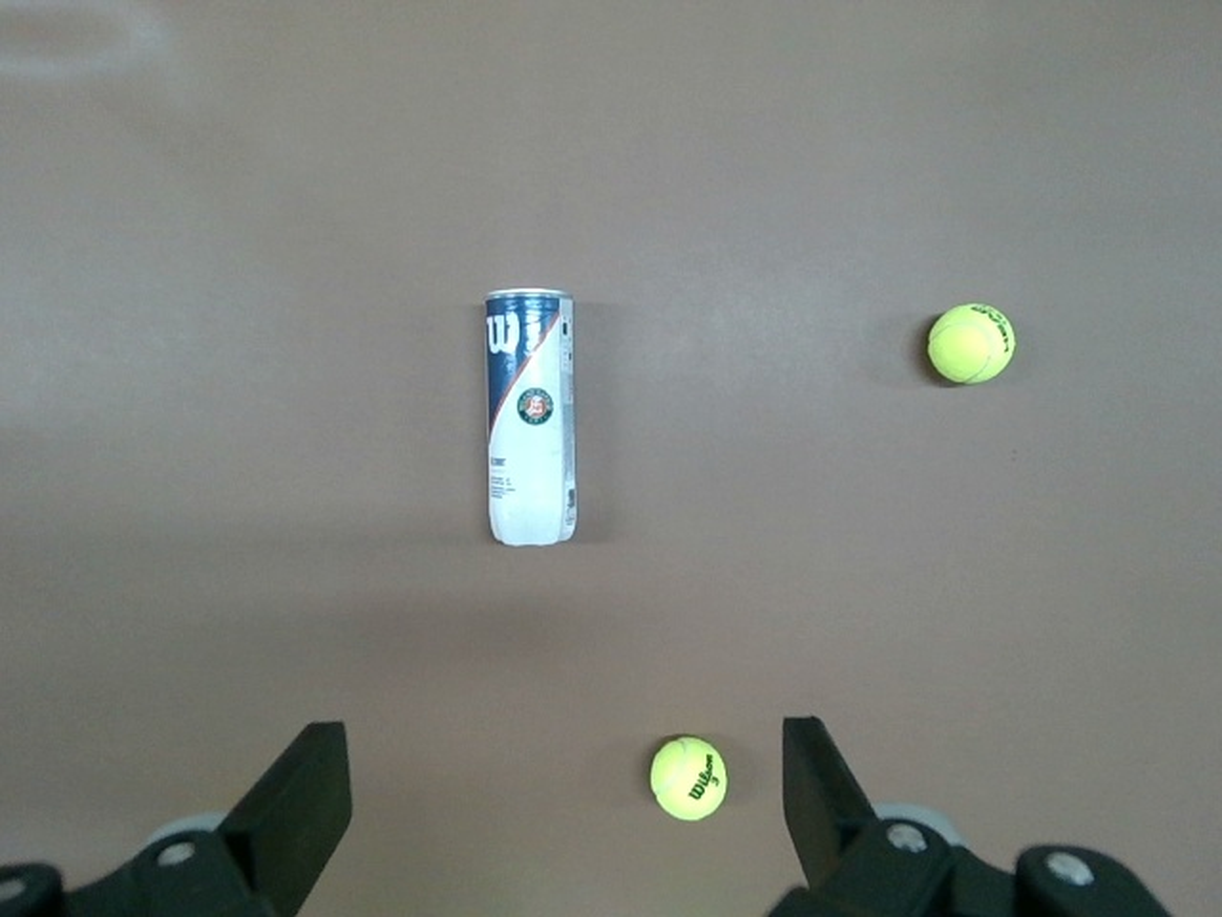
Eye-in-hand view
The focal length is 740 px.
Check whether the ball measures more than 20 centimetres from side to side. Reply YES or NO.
NO
